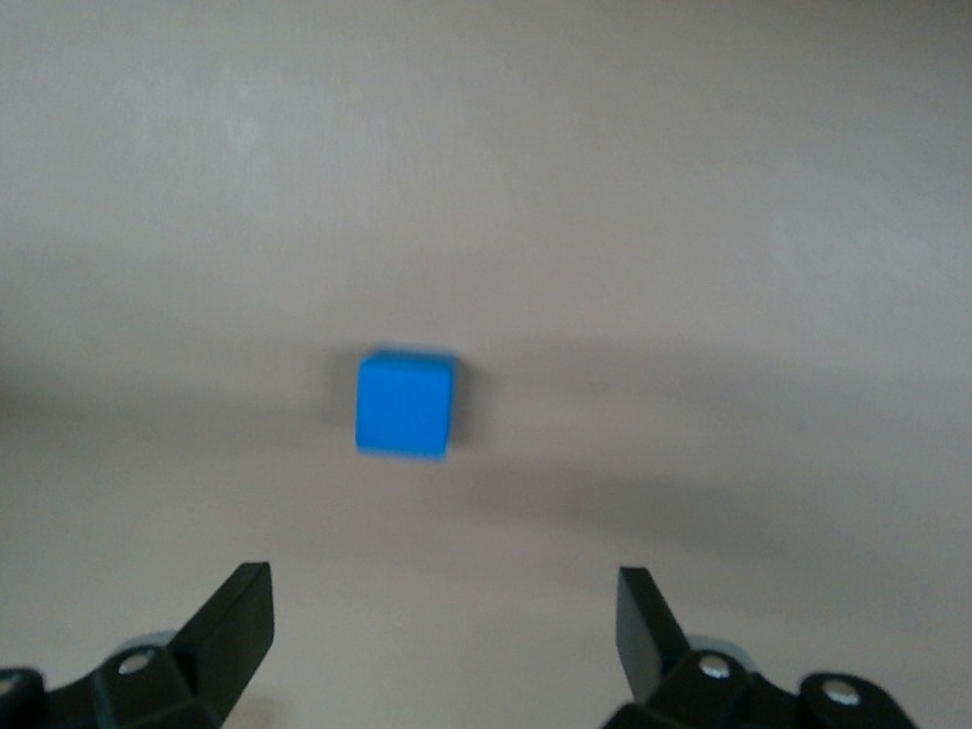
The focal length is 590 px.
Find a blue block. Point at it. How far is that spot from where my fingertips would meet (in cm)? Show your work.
Where the fingertips would meet: pixel (451, 580), depth ~ 16.4 cm
Blue block: pixel (406, 386), depth ~ 31.9 cm
Forward = object depth - fingertip depth = 31.9 - 16.4 = 15.5 cm
Right of the fingertips ~ -3.4 cm
Down from the fingertips ~ -4.9 cm
Distance = sqrt(forward**2 + right**2 + down**2) = sqrt(15.5**2 + (-3.4)**2 + (-4.9)**2) = 16.6 cm
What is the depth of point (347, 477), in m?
0.384
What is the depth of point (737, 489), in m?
0.384
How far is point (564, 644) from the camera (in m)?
0.411
